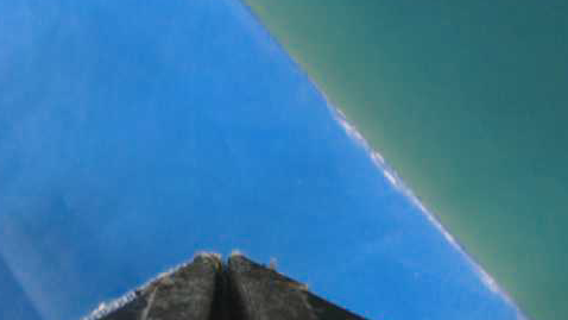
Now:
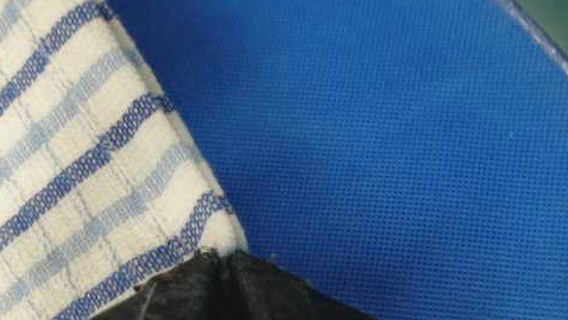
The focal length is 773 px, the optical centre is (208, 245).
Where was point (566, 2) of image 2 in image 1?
[450, 202]
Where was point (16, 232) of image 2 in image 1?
out of view
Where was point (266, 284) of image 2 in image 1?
on the gripper
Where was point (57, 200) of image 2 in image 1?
hidden
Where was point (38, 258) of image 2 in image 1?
out of view
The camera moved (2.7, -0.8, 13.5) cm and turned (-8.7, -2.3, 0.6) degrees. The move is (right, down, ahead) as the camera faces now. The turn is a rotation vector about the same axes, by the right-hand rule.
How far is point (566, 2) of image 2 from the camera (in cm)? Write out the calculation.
In image 1: (450, 202)
Lens distortion: small
Without the rotation = (450, 202) rotated by (8.7, 2.3, -0.6) degrees = (489, 78)
Shift in x = 489 - 566 = -77 px
Pixels from centre = 489 - 208 = 281 px
Depth = (focal length * move right - pixels from centre * move ahead) / shift = (773 * 2.7 - 281 * 13.5) / (-77) = (2087.1 - 3793.5) / (-77) = -1706.4 / (-77) = 22.2 cm
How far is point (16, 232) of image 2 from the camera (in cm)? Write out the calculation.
In image 1: out of view, so can't triangulate
Estimated depth: about 20.4 cm
